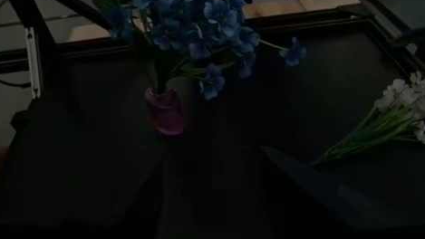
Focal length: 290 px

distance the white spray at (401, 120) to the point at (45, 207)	542 millimeters
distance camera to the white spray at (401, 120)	463 millimeters
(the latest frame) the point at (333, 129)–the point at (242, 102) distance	157 millimeters
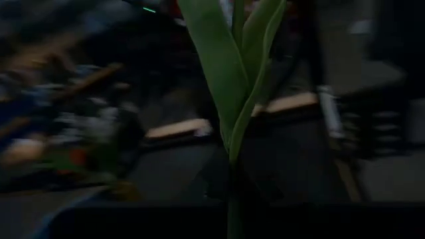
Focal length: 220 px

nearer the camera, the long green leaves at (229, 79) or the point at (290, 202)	the point at (290, 202)
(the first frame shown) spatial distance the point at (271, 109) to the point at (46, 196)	393 millimeters
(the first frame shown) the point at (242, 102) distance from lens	545 millimeters
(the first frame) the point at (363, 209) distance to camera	67 millimeters
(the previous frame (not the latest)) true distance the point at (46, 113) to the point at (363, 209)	606 millimeters
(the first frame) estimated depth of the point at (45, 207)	413 millimeters
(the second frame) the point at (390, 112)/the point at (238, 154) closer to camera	the point at (238, 154)
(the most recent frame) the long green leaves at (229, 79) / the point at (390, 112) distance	710 millimeters
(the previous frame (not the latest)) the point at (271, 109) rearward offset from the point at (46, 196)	100 millimeters
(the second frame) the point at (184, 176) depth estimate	682 millimeters
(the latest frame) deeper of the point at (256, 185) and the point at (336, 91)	the point at (336, 91)
